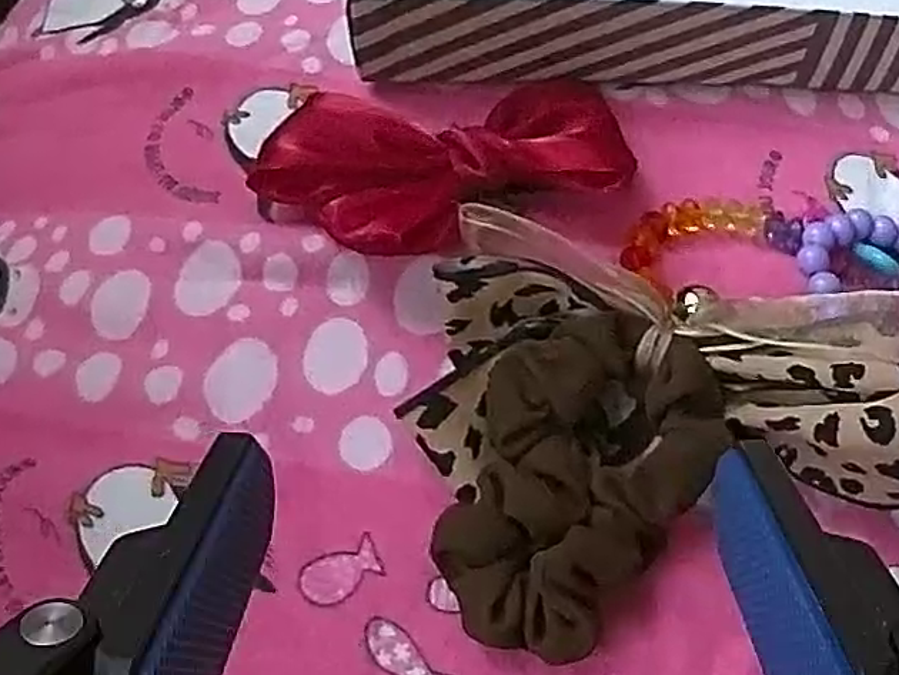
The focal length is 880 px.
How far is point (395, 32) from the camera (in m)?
0.262
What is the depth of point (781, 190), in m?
0.263
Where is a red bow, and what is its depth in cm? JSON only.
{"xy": [385, 186], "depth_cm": 23.7}
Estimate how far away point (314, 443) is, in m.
0.212
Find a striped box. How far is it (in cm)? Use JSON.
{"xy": [401, 32], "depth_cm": 26.2}
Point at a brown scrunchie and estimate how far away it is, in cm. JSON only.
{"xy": [560, 527], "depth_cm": 18.2}
